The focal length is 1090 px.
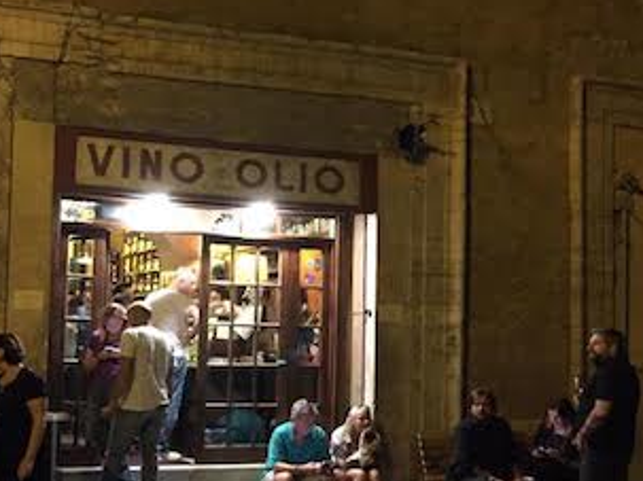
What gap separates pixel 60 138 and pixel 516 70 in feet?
15.3

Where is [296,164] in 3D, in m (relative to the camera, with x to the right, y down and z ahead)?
(-0.24, -0.69, 10.00)

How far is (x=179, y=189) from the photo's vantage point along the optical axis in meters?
9.46

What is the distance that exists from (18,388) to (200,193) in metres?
2.79

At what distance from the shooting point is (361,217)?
1047 cm

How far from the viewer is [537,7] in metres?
11.2

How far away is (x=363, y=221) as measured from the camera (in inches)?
413

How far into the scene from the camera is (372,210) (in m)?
10.3

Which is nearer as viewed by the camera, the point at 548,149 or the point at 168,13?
the point at 168,13

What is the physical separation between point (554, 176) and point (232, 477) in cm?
441

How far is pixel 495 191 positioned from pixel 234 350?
298 cm

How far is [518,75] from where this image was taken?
11.1 metres

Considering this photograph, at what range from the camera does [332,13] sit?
401 inches

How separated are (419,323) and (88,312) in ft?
10.1

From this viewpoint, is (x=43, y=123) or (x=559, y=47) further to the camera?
(x=559, y=47)

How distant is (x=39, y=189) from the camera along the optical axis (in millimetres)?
8866

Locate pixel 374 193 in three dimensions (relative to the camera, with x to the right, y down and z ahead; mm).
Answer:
(489, -434, 10292)

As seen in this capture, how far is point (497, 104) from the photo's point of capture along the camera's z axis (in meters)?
10.9

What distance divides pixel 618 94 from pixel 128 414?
6117mm

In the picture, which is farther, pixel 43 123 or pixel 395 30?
pixel 395 30

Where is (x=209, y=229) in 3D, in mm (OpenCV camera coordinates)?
(-1062, -100, 10269)
